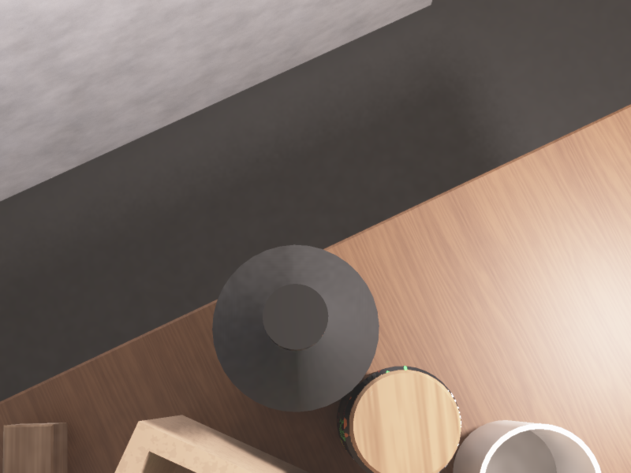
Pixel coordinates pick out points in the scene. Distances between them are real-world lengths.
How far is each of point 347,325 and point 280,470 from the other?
7.15 inches

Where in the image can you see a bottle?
[295,328]

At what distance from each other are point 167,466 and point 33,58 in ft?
1.614

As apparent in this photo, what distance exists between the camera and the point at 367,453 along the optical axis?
2.123ft

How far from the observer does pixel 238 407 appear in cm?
79.8

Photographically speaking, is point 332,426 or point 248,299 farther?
point 332,426

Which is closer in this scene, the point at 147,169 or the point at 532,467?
the point at 532,467

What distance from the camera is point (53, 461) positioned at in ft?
2.442

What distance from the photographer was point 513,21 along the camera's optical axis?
4.878 feet

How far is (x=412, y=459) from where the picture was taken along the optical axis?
647mm

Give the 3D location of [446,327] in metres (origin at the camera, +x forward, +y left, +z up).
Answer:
(0.809, -0.097, -0.068)

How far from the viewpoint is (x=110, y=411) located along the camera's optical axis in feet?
2.613

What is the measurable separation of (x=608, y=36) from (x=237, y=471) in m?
1.086

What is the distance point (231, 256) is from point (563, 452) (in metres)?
0.747

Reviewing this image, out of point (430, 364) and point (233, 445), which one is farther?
point (430, 364)

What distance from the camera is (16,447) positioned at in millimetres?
744

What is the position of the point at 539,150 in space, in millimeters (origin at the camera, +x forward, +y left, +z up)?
(830, -171, 66)

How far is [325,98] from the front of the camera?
4.813 ft
